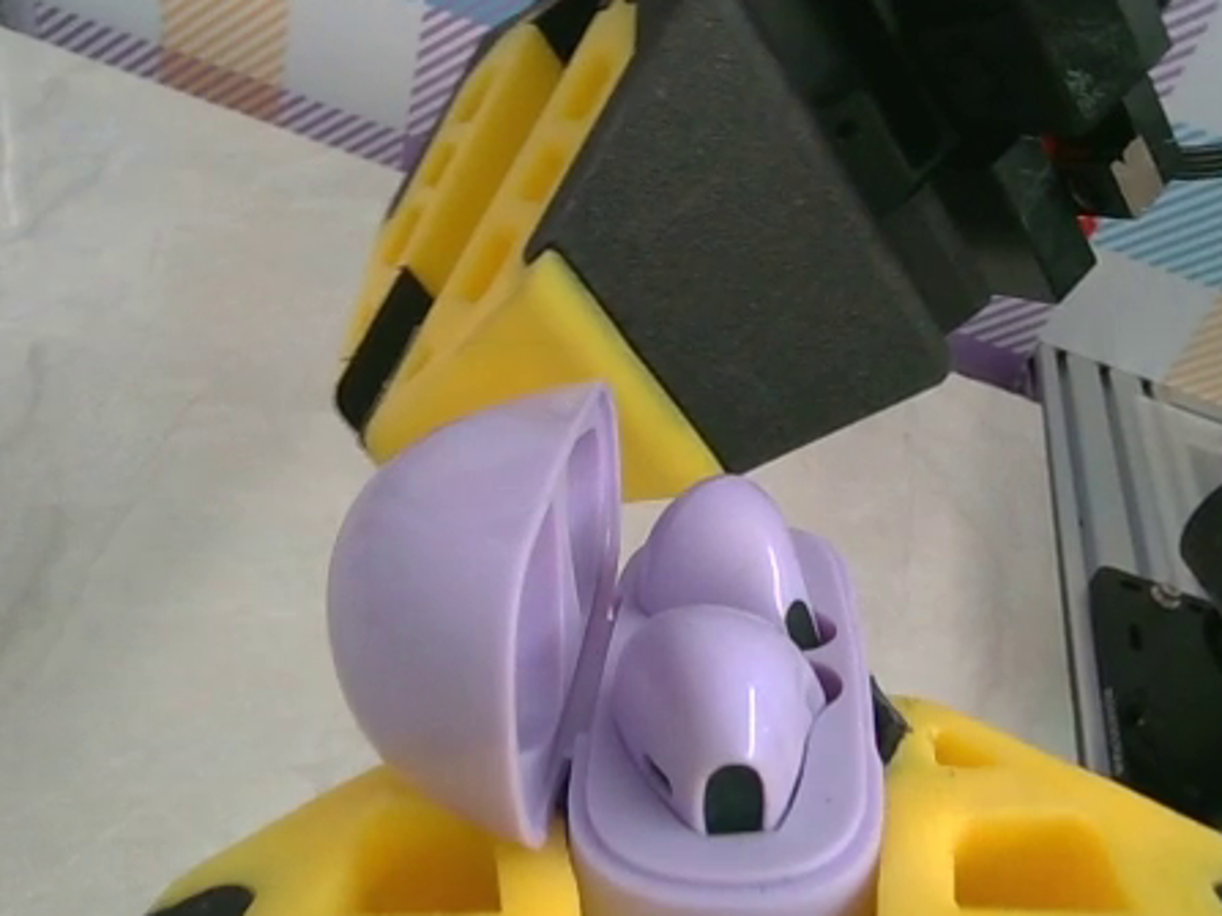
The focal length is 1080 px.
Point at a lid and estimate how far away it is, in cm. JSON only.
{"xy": [474, 564], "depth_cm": 6.4}
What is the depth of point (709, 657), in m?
0.07
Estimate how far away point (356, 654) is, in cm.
6.4
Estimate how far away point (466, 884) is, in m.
0.07
